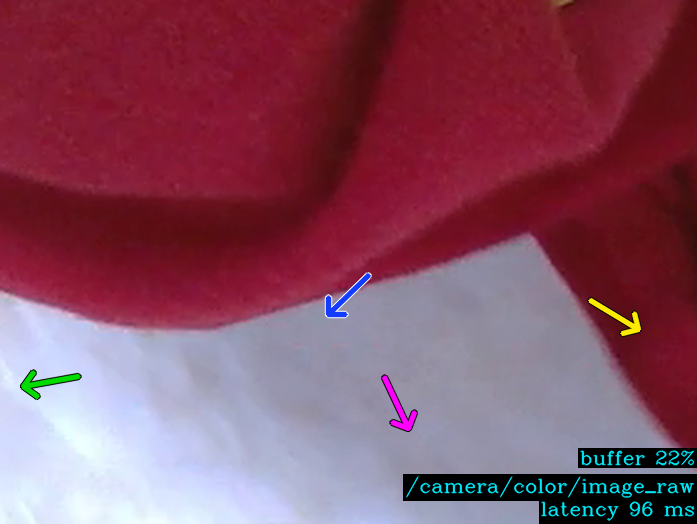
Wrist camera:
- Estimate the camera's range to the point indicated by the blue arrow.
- About 25.7 cm.
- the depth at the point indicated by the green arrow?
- About 32.2 cm.
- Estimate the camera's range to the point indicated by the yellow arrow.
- About 21.1 cm.
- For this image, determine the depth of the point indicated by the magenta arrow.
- About 25.1 cm.
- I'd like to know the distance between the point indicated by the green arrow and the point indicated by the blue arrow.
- About 12.2 cm.
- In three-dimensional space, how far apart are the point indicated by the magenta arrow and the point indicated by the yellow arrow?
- About 6.9 cm.
